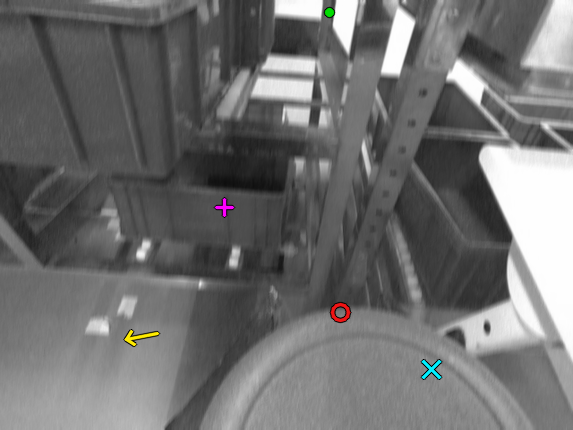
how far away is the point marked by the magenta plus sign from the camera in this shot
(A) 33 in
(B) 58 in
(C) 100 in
A
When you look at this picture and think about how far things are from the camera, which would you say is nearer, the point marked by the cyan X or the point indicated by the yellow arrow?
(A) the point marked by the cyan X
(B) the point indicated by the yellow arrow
A
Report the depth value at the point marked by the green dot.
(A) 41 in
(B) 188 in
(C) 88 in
A
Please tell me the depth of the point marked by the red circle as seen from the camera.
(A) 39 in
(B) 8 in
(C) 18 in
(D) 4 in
D
